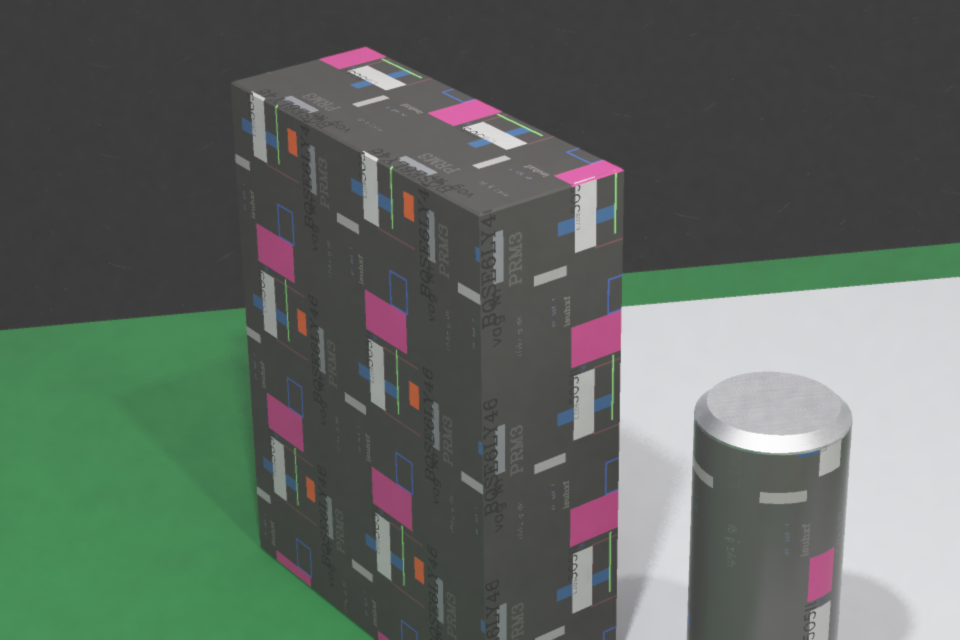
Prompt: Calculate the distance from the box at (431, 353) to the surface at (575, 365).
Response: 50 mm.

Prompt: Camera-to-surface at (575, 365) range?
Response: 800 mm.

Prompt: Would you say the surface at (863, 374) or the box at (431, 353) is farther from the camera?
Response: The surface at (863, 374).

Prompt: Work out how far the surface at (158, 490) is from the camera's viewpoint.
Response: 994 mm.

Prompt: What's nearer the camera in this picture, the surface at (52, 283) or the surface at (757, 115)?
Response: The surface at (52, 283).

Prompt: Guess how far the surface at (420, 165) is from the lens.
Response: 784 mm.

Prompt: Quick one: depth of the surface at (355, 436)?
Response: 857 mm.

